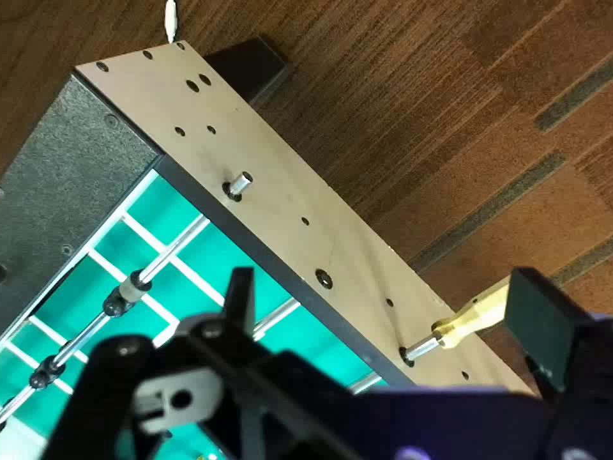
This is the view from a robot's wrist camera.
Question: What is the distance between the camera and the wooden handle at (472,314)?
1: 1.03 metres 2: 0.53 metres
Answer: 2

Question: Is it the case that the surface at (610,80) is closer to the camera than the surface at (415,229)?
1: Yes 2: No
Answer: 1

Question: Between the wooden handle at (472,314) and the surface at (415,229), what's the distance?
1: 0.42 metres 2: 0.90 metres
Answer: 2

Question: Is distance camera to the surface at (522,195) smaller than 0.7 metres?
1: Yes 2: No
Answer: 2

